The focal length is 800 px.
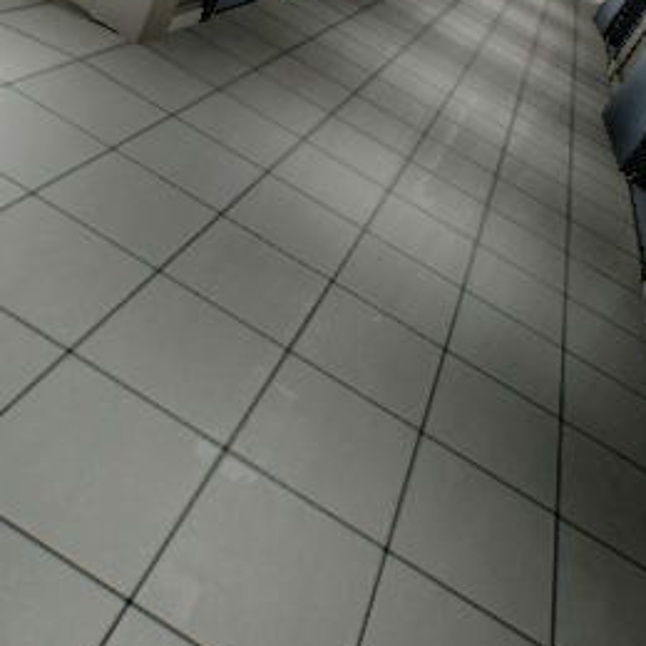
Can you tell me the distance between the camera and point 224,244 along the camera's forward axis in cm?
294

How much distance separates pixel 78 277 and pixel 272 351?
644 millimetres

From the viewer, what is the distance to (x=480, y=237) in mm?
3959

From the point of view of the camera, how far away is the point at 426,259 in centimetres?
353

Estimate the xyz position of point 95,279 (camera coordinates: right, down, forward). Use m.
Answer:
(-0.70, -0.16, 2.50)

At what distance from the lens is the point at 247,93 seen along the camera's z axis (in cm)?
401

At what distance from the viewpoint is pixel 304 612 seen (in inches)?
79.5

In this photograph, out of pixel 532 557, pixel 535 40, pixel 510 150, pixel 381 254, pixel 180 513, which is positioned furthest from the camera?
pixel 535 40

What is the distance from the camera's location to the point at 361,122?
439 centimetres

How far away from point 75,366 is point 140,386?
7.1 inches

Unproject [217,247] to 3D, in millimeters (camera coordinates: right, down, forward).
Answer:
(-379, -297, 2905)

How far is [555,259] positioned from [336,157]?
4.21ft

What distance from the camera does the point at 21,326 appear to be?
2.24m

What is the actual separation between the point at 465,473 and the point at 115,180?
5.24 feet

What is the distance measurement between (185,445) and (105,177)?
119cm

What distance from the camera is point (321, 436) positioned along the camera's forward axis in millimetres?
2454

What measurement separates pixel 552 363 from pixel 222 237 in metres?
1.47

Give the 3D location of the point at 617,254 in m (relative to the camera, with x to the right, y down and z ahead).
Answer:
(1.74, -0.43, 4.62)

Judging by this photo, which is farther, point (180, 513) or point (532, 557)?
point (532, 557)

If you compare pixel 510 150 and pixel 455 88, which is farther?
pixel 455 88

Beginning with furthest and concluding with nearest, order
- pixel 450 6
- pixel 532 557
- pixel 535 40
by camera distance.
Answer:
1. pixel 535 40
2. pixel 450 6
3. pixel 532 557

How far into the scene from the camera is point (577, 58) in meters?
8.88
